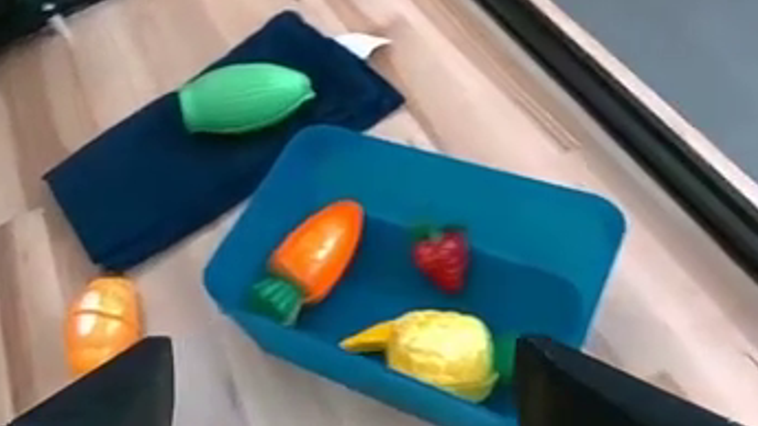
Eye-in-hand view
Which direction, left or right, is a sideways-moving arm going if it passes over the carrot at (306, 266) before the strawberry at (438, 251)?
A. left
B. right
B. right
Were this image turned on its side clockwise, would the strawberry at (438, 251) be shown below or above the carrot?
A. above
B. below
B. below
